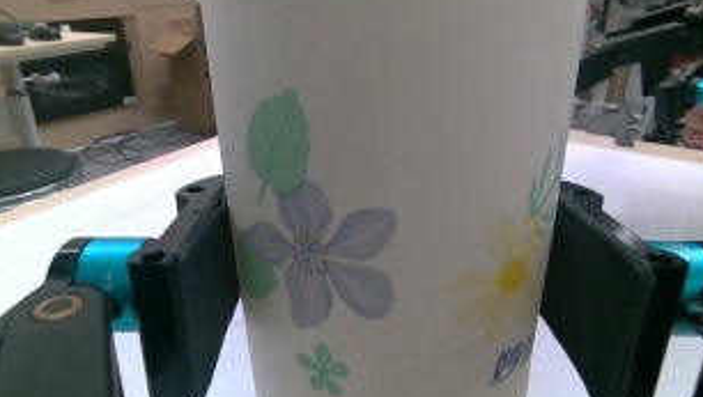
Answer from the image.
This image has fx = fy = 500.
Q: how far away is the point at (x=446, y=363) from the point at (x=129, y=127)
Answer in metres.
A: 2.9
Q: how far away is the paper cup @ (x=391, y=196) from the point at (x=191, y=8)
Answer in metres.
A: 3.1
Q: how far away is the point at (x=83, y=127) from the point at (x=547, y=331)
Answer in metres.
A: 2.7
